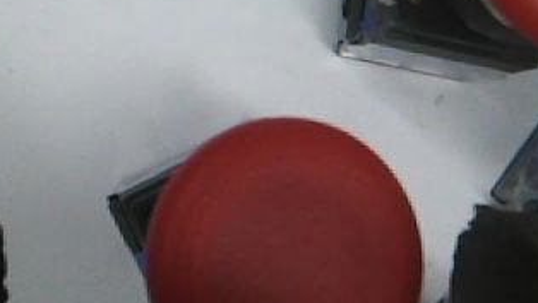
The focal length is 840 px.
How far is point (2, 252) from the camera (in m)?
0.122
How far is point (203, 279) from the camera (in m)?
0.109
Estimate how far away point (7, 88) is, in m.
0.181
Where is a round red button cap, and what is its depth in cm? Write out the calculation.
Position in the image: (286, 243)
Edge pixels: (149, 263), (420, 263)
Size in the image = 420 − 149 = 271 px
True size ≈ 3.7 cm
Depth = focal length × true size ÷ size in the image = 840 × 3.7 ÷ 271 = 11.5 cm
